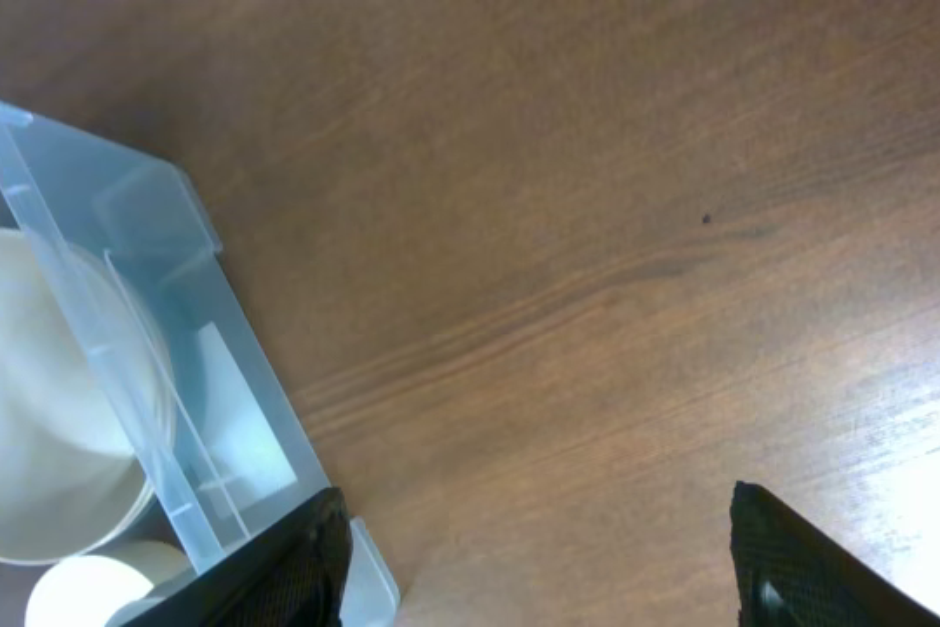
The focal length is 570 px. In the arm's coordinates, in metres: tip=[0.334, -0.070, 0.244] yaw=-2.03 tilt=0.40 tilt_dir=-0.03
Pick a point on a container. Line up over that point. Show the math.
Container: at (98, 199)
Where the gripper would land: (600, 343)
Gap right in the picture ≈ -0.264 m
Gap up in the picture ≈ 0.079 m
Picture right, in the arm's axes = (cos(yaw), sin(yaw)) = (cos(-2.03), sin(-2.03)) = (-0.443, -0.896)
Picture up, in the arm's axes = (-sin(yaw), cos(yaw)) = (0.896, -0.443)
Move = gap right × picture right + gap up × picture up = -0.264 × (-0.443, -0.896) + 0.079 × (0.896, -0.443) = (0.188, 0.202) m
Target = tip + move = (0.334, -0.070) + (0.188, 0.202) = (0.522, 0.132) m
Length of the move = √(0.188² + 0.202²) = 0.276 m
Lined up already (within 0.02 m)? 0.276 ≥ 0.02, so no
